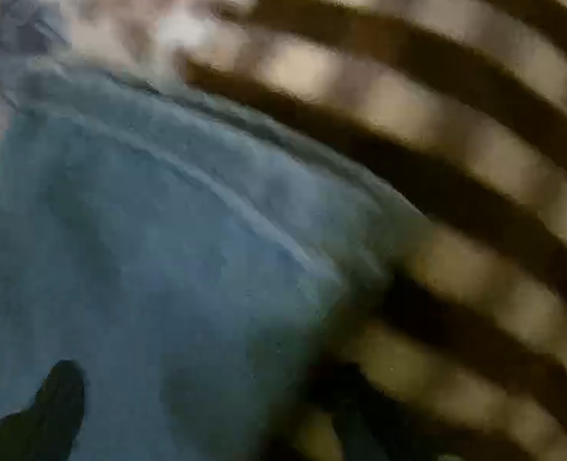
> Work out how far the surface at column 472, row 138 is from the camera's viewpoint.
Around 12.0 centimetres
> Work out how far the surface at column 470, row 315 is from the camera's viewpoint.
Around 12.1 centimetres
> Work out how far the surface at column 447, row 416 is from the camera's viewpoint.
Around 12.3 centimetres
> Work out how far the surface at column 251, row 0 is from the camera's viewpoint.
Around 14.7 centimetres
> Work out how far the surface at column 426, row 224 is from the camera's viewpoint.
Around 12.4 centimetres
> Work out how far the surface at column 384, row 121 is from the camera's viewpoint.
Around 12.8 centimetres
